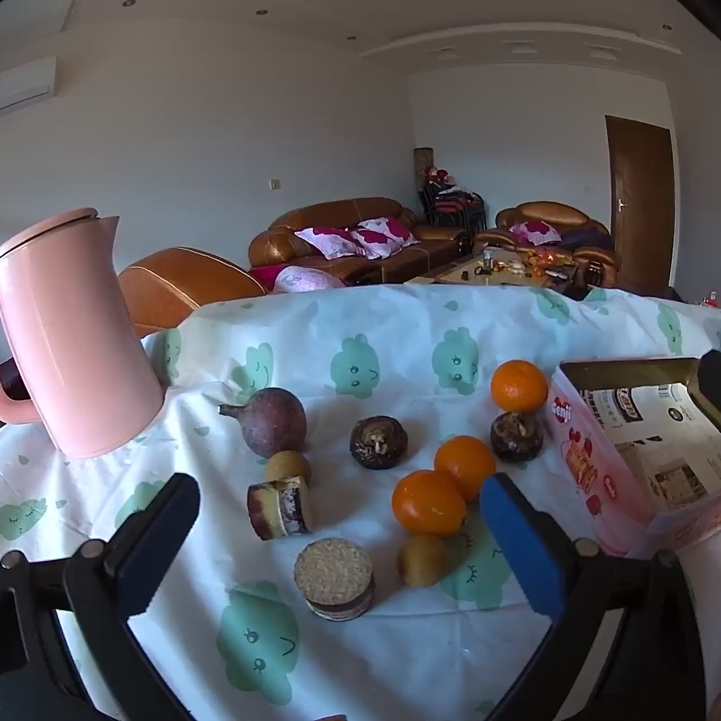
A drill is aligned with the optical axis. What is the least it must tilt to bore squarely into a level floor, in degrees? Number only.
62
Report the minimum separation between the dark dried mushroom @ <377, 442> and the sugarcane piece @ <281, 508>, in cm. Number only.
4.8
